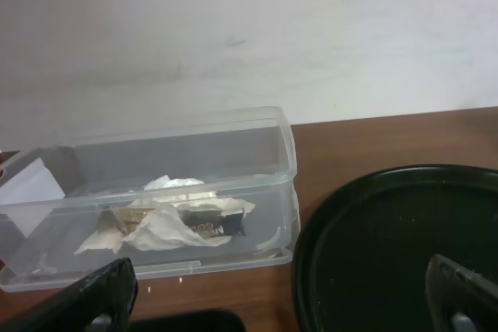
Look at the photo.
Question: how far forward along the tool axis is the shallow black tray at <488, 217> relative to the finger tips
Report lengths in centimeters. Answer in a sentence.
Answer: The approach-axis offset between the TCP and the shallow black tray at <488, 217> is 21.6 centimeters.

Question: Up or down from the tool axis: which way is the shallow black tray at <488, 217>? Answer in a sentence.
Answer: To aim directly at the shallow black tray at <488, 217>, the end effector must shift, in its own frame, down.

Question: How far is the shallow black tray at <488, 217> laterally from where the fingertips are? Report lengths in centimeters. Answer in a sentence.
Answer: Laterally, the shallow black tray at <488, 217> lies away from the gripper tips by 23.9 centimeters right.

